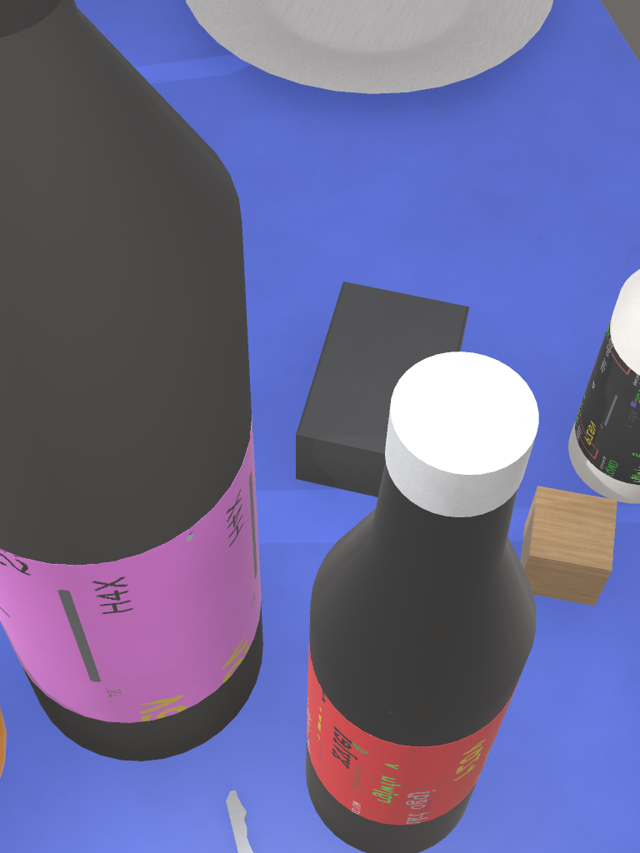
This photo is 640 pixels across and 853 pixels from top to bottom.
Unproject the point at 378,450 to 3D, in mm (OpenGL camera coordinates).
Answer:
(23, -9, -473)

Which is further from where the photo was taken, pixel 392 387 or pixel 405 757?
pixel 392 387

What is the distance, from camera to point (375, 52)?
64.6 cm

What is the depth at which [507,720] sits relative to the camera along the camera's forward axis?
0.451m

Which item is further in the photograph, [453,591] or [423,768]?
[423,768]

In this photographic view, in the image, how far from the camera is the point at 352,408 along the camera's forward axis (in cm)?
48.3

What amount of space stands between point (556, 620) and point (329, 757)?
0.140m

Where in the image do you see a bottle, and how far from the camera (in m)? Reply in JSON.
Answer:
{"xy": [422, 612], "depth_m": 0.286}

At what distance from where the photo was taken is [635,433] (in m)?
0.463

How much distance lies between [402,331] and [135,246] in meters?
0.272

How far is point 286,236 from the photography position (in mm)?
580

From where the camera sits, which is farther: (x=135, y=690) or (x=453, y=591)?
(x=135, y=690)

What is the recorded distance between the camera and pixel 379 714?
314 mm

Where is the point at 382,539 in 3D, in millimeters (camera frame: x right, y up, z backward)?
(14, -26, -279)

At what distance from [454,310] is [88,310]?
290 mm

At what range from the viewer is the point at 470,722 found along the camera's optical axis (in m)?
0.319

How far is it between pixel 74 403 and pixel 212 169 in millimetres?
59

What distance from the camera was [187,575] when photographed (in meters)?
0.335
